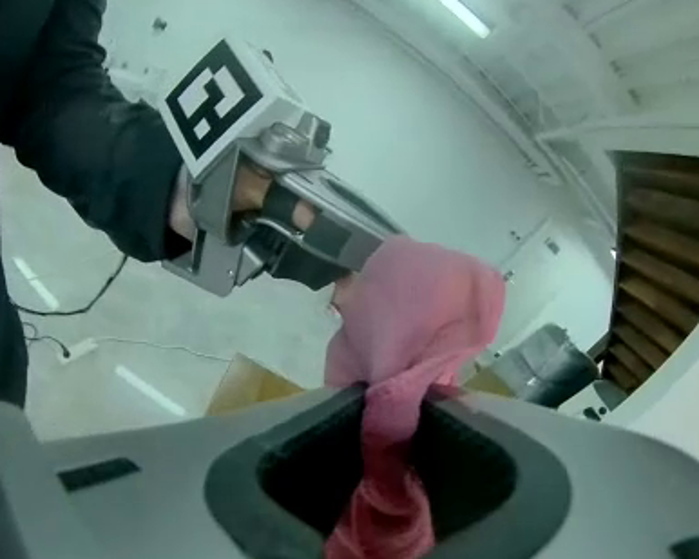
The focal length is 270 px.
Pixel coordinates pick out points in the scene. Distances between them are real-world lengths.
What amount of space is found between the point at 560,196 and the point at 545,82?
1734 mm

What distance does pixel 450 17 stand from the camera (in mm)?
1800

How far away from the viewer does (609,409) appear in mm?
1167

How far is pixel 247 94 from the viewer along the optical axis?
4.92 inches

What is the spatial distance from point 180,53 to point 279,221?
421.7 centimetres

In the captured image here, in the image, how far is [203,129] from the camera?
0.13 metres

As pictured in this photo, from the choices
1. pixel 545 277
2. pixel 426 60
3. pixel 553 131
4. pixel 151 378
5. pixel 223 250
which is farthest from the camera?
pixel 545 277

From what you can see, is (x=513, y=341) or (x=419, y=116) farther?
(x=513, y=341)

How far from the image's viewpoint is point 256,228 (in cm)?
18.5

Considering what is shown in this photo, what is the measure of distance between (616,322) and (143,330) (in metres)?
3.89

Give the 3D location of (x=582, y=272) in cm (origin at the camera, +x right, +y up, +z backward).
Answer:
(343.1, 3.2, -321.3)

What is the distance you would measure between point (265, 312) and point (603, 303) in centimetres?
489.6

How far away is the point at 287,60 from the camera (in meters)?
2.56

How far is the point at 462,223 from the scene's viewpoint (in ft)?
10.38

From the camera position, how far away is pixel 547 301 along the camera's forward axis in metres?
3.48

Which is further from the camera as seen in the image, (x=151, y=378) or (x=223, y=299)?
(x=223, y=299)

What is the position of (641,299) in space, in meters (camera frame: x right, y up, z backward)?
(2.514, -0.251, -1.608)

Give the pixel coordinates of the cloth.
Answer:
[411,321]
